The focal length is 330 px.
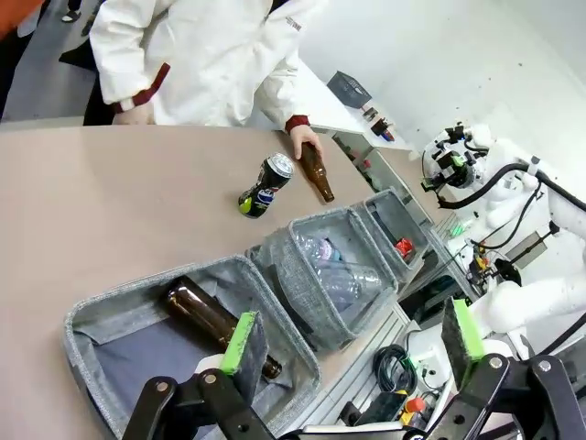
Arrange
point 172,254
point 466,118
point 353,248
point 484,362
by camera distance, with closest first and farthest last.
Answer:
point 484,362 → point 172,254 → point 353,248 → point 466,118

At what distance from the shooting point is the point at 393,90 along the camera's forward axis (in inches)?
136.18

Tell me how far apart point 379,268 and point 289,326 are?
0.335m

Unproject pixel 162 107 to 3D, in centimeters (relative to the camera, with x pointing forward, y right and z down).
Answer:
(71.1, -30.8, -27.6)

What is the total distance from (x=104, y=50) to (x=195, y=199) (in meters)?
0.372

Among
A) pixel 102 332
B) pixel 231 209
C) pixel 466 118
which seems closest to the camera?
pixel 102 332

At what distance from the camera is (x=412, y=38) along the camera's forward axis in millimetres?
2907

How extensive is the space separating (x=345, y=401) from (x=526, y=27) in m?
3.805

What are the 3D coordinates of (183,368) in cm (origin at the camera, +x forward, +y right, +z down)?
(38.1, -13.9, 18.3)

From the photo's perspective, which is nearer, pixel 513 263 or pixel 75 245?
pixel 75 245

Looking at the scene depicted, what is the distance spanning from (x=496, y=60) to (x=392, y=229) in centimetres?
298.8

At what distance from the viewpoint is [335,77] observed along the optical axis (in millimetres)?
2008

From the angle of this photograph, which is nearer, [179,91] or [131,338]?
[131,338]

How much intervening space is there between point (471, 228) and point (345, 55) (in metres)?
1.688

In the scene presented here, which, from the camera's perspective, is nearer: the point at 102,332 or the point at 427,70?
the point at 102,332

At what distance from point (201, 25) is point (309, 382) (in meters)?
0.711

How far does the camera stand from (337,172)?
1.060 metres

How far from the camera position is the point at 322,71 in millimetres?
2431

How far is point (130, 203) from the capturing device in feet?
1.580

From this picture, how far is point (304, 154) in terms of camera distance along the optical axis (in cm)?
91.3

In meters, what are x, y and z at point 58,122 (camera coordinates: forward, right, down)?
(1.427, -1.278, -0.557)

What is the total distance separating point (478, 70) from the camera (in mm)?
2842

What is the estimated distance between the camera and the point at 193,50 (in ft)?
2.114
